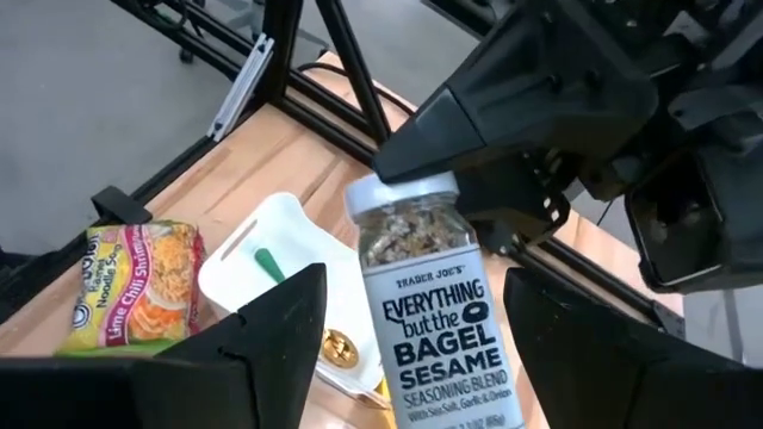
Q1. If the noodle packet at (131, 286) rolls and bumps the jar, does the jar get pushed right or left as the camera sees it?
A1. right

Q2. If I tell a helper to swap the noodle packet at (131, 286) with the jar, in which direction would they carry the noodle packet at (131, 286) across the image, left or right?
A2. right

Q3. If a portrait-mode effect kept the foreground crisp and blurred the background, which of the noodle packet at (131, 286) or the jar would end up sharper?
A3. the jar

